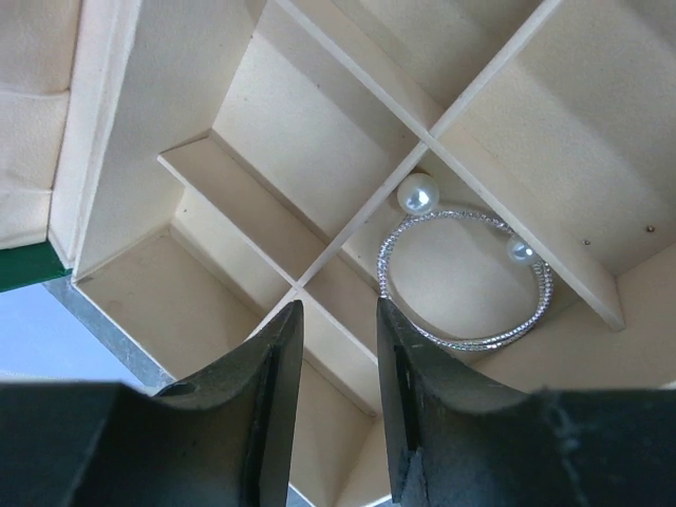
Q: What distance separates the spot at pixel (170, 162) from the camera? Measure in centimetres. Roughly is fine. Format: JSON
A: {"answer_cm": 17}
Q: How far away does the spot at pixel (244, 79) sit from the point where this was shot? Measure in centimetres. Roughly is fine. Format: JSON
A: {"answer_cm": 17}
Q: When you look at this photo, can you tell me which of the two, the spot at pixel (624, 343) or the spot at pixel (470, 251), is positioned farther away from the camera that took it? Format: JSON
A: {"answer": "spot at pixel (470, 251)"}
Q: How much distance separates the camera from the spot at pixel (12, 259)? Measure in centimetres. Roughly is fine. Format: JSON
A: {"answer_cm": 18}
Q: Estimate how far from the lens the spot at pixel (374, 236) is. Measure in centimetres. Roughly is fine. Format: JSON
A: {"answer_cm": 18}
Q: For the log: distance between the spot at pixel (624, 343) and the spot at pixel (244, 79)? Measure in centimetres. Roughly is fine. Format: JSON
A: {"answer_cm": 16}
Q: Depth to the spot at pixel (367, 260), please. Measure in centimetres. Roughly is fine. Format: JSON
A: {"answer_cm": 18}
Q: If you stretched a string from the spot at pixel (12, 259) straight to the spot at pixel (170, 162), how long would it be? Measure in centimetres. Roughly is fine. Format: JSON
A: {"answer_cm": 9}
